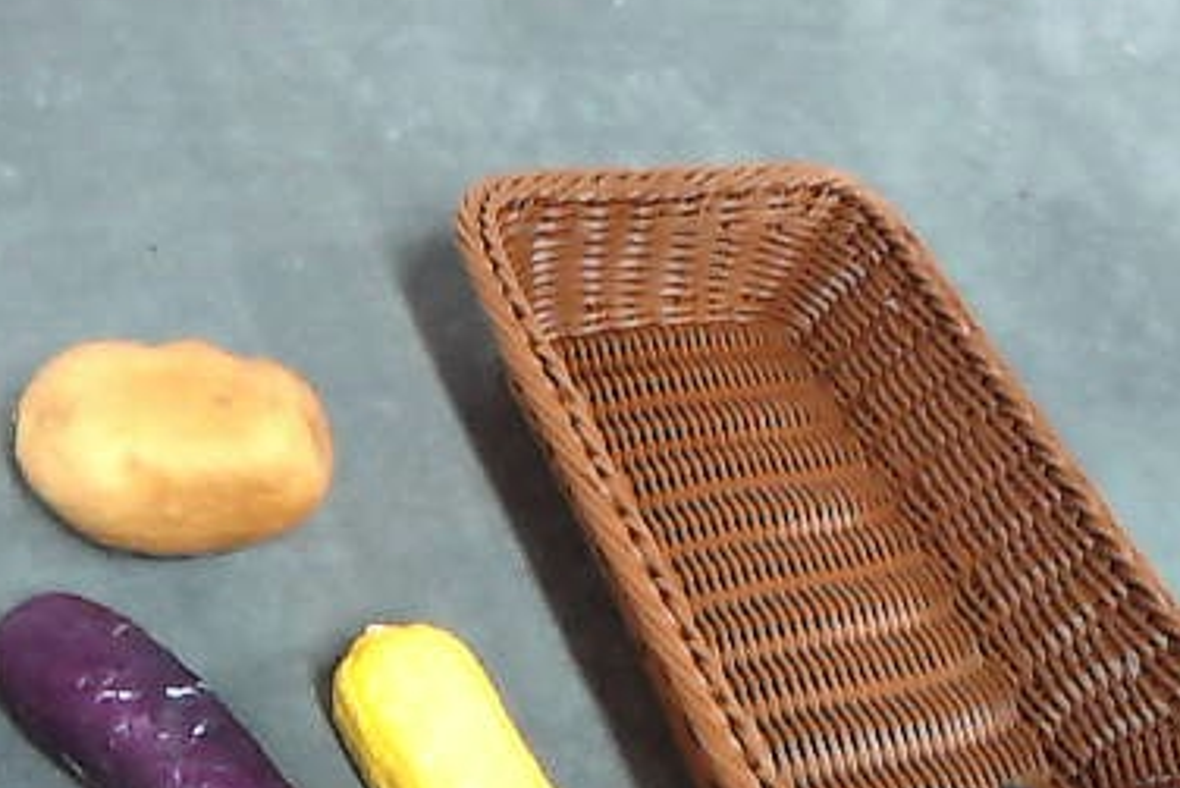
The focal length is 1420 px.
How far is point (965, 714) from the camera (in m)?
0.49
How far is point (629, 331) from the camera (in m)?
0.55
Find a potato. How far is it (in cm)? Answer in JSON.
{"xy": [186, 444], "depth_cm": 40.0}
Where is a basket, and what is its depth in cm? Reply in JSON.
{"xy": [892, 607], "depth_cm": 50.6}
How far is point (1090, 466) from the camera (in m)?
0.61
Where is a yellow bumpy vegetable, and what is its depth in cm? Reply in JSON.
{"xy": [444, 758], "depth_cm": 38.2}
